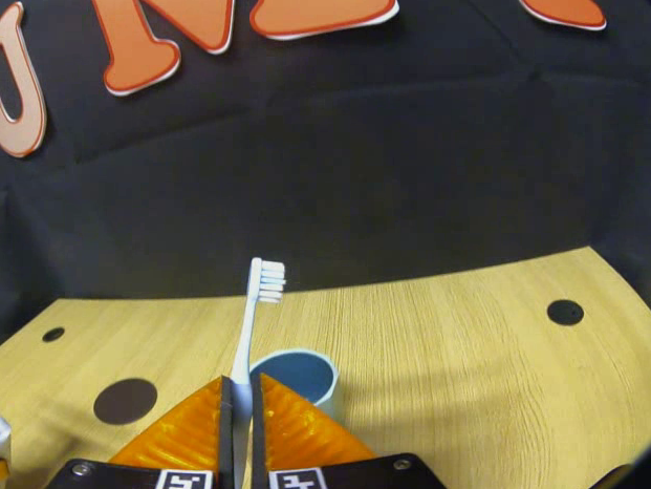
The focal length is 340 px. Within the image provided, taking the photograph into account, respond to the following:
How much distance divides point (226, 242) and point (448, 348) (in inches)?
13.59

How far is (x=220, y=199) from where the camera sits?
0.433m

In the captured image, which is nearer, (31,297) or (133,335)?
(133,335)

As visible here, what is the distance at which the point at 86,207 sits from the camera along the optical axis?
45.2 centimetres

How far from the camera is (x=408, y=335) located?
400 mm

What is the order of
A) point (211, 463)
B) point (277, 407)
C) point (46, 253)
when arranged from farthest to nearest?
1. point (46, 253)
2. point (277, 407)
3. point (211, 463)

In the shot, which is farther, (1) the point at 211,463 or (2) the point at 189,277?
(2) the point at 189,277

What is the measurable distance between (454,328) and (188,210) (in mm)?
405

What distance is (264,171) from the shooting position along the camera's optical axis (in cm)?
40.5

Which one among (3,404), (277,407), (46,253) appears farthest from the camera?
(46,253)

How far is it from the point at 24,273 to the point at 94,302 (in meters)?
0.248

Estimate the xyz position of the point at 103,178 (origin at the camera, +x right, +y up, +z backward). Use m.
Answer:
(-0.333, 0.115, -0.420)

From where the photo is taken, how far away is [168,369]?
39.1cm

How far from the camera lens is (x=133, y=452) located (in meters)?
0.068

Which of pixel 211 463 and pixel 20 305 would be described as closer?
pixel 211 463

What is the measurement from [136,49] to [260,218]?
0.310 metres

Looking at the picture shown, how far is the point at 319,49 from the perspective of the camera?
308mm

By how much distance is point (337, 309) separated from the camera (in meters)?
0.476

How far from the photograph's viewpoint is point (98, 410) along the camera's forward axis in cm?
31.1

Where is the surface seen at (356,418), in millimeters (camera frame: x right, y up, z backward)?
(43, -195, -297)

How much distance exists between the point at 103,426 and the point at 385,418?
32.8 centimetres

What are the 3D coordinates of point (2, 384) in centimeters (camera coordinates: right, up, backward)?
(-52.8, -29.8, -32.5)

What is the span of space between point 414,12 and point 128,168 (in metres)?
0.445
